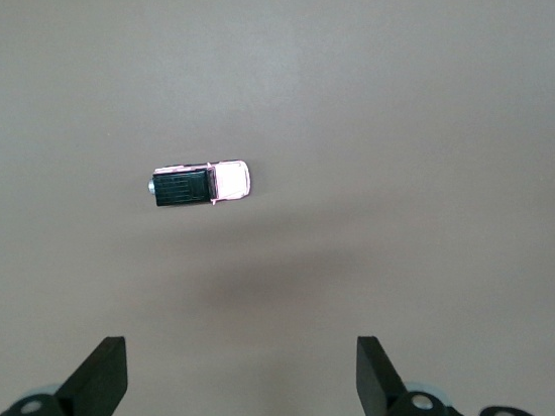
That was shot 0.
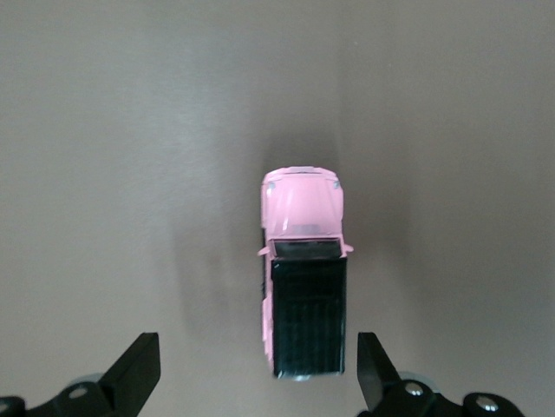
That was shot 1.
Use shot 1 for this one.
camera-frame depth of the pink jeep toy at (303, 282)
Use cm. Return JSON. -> {"result_cm": 18}
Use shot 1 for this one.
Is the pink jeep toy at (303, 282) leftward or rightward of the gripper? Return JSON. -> {"result": "right"}
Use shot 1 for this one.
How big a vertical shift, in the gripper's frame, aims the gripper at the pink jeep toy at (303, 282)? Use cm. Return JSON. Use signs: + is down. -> {"down_cm": -2}
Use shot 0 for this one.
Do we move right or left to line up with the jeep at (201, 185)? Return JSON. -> {"result": "left"}
